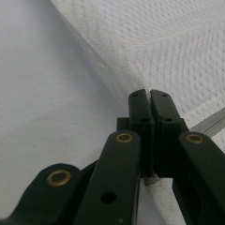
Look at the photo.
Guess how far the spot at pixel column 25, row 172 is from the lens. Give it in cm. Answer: 11
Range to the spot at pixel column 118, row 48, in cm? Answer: 13
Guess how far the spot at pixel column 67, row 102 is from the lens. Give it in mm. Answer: 130
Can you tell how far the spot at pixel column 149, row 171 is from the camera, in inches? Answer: 3
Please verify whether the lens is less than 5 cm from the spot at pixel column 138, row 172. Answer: no
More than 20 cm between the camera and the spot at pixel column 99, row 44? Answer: no
